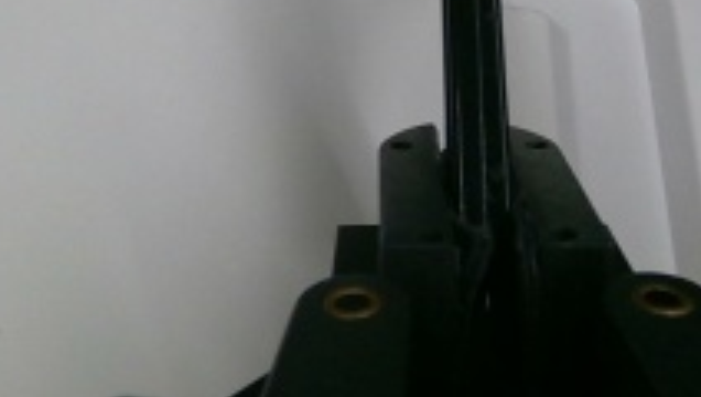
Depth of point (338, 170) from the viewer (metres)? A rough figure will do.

0.18

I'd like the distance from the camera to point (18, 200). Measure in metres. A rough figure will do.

0.16

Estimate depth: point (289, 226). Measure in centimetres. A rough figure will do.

18

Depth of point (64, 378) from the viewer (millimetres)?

147

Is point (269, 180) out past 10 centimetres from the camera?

yes

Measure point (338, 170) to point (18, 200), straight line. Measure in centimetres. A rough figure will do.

7

